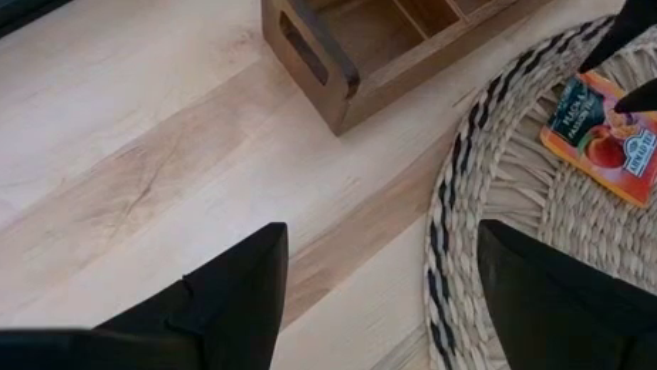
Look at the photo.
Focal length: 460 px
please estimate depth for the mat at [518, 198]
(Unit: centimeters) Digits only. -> 26.5
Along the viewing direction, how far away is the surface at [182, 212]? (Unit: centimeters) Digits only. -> 24.7
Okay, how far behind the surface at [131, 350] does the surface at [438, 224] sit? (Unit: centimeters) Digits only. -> 21.1
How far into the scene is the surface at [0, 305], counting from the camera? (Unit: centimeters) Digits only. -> 22.8
